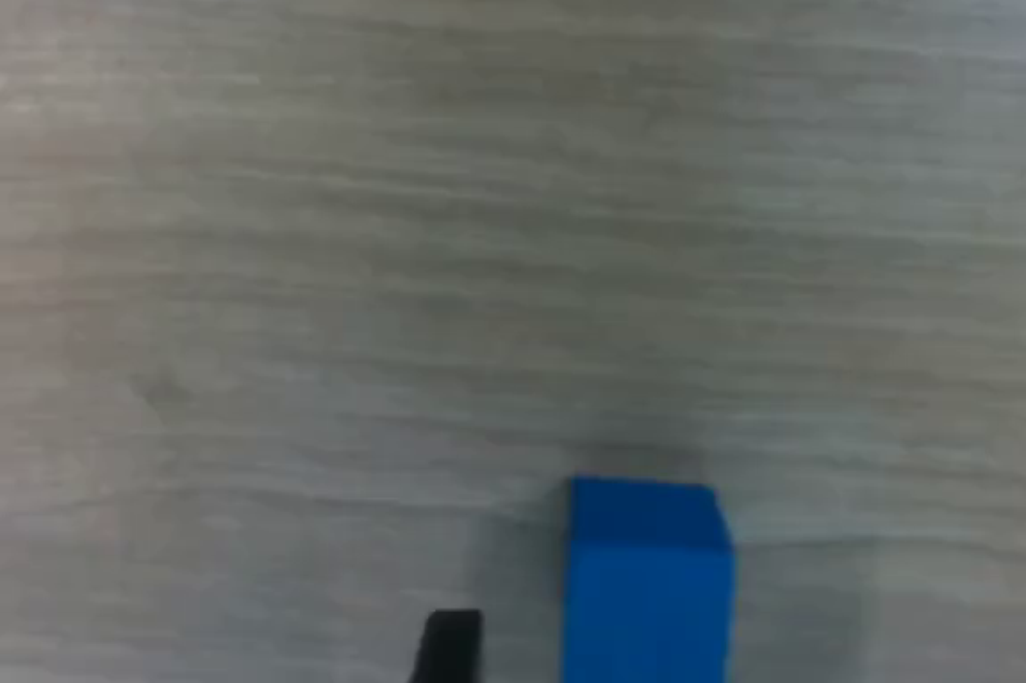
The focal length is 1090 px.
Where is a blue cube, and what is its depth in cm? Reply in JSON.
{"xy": [646, 584], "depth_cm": 16.4}
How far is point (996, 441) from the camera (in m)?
0.186
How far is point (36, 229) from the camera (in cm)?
17.9
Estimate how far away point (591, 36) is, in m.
0.172
